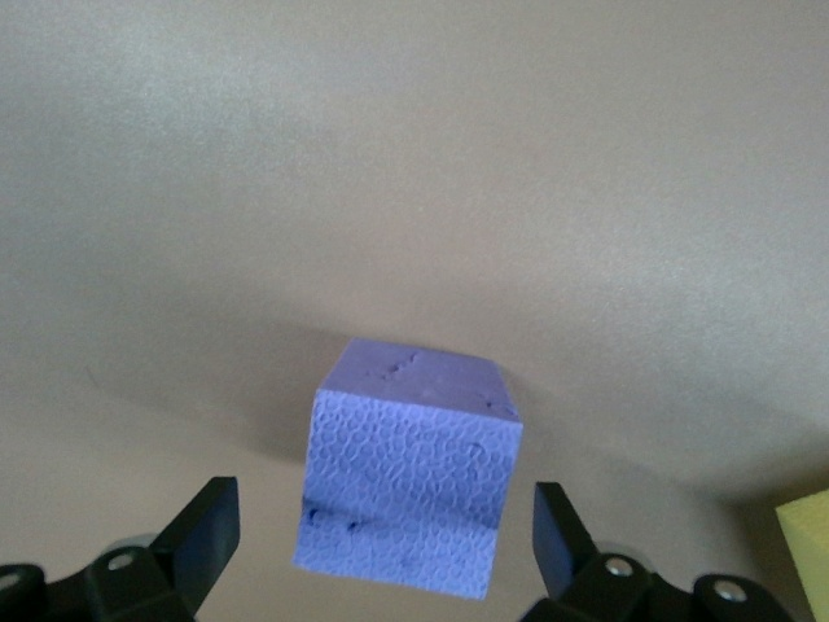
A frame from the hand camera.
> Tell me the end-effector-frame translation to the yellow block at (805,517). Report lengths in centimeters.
16.6 cm to the right, 2.2 cm down, 3.5 cm forward
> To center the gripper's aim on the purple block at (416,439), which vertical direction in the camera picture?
up
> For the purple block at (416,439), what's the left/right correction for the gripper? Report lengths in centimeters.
1.0 cm to the right
